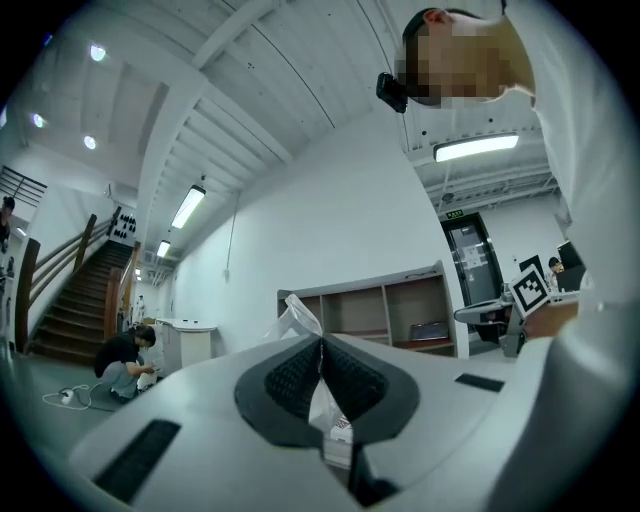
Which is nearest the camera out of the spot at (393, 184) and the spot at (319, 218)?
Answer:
spot at (393, 184)
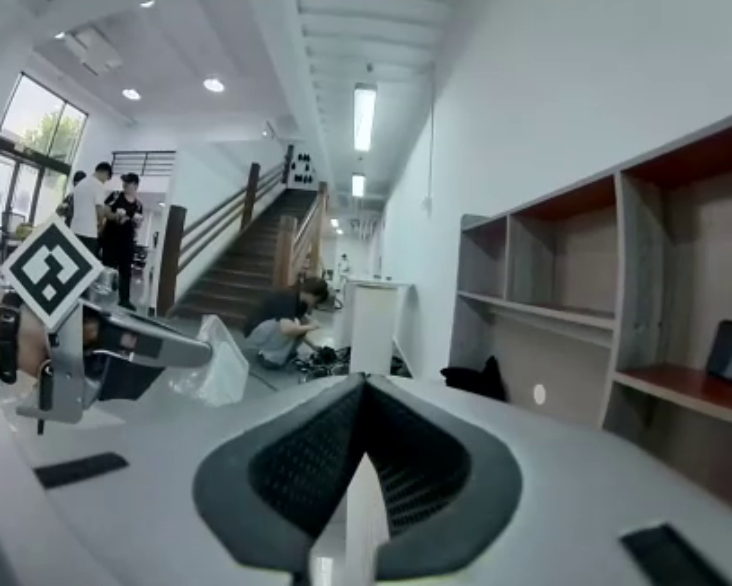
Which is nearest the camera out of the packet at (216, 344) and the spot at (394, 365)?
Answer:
packet at (216, 344)
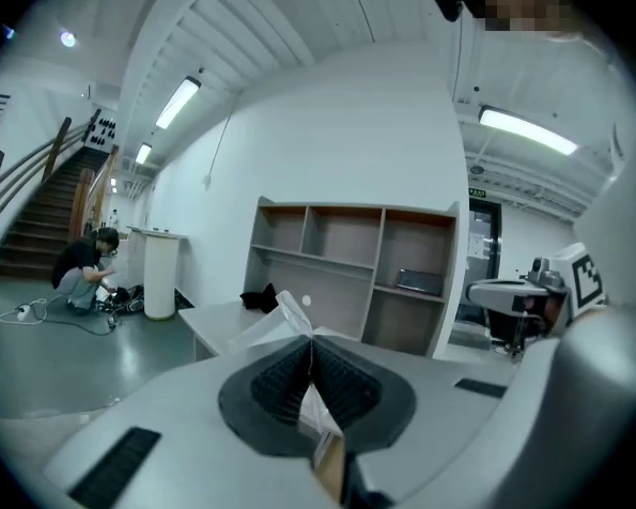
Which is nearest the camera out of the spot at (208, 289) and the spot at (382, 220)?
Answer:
spot at (382, 220)
